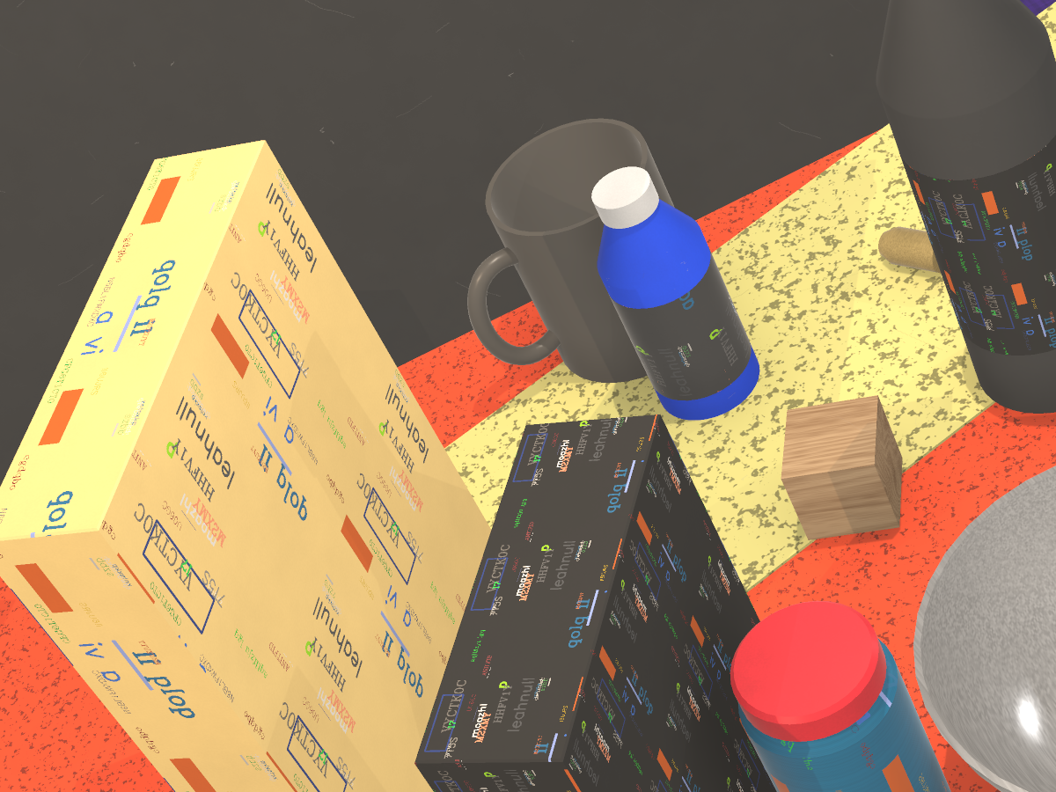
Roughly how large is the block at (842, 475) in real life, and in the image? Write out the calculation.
Actual size ≈ 6.2 cm
Opposite edges: (832, 402), (851, 533)
Size in pixels = √((851 - 832)² + (533 - 402)²) = 132 px
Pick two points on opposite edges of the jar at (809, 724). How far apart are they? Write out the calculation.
Actual size ≈ 6.2 cm
Opposite edges: (754, 748), (904, 684)
Size in pixels = √((904 - 754)² + (748 - 684)²) = 163 px
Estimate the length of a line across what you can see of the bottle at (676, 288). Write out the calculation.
Actual size ≈ 5.4 cm
Opposite edges: (618, 315), (717, 269)
Size in pixels = √((717 - 618)² + (315 - 269)²) = 109 px
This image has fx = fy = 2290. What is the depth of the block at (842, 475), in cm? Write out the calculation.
Depth = focal length × actual size / size in pixels = 2290 × 6.2 / 132 = 107.6 cm
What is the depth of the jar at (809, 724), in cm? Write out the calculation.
Depth = focal length × actual size / size in pixels = 2290 × 6.2 / 163 = 87.1 cm
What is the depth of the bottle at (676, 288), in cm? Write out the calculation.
Depth = focal length × actual size / size in pixels = 2290 × 5.4 / 109 = 113.4 cm
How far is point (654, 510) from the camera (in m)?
0.862
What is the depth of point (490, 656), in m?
0.818
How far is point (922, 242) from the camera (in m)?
1.175
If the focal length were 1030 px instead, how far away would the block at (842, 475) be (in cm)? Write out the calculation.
Depth = focal length × actual size / size in pixels = 1030 × 6.2 / 132 = 48.4 cm
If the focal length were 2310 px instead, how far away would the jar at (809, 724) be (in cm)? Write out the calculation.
Depth = focal length × actual size / size in pixels = 2310 × 6.2 / 163 = 87.9 cm
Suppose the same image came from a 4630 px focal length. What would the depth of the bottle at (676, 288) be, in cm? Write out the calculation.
Depth = focal length × actual size / size in pixels = 4630 × 5.4 / 109 = 229.4 cm
